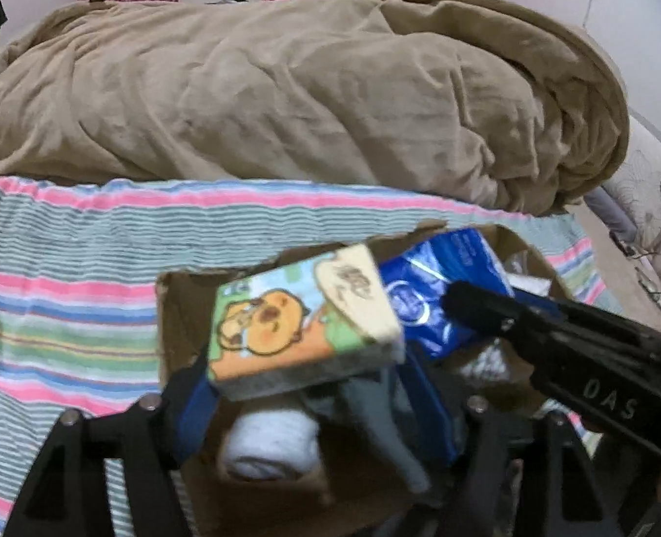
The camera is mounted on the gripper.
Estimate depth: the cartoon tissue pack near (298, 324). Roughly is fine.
about 9 centimetres
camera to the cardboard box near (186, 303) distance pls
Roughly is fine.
about 13 centimetres
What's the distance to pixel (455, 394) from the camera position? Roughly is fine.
about 8 centimetres
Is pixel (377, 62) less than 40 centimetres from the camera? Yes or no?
yes
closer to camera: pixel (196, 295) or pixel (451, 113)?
pixel (196, 295)
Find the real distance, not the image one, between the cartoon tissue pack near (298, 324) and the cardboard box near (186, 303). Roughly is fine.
about 7 centimetres
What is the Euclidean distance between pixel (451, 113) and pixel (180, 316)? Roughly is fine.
about 31 centimetres
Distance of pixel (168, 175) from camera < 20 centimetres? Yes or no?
no
